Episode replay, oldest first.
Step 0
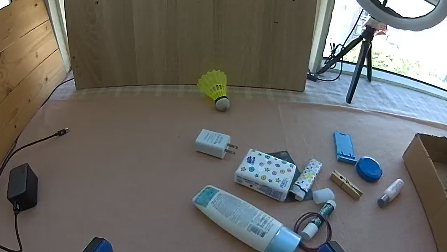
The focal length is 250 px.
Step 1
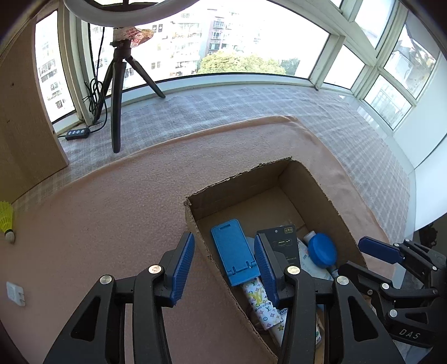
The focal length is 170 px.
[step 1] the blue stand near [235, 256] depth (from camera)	198 millimetres
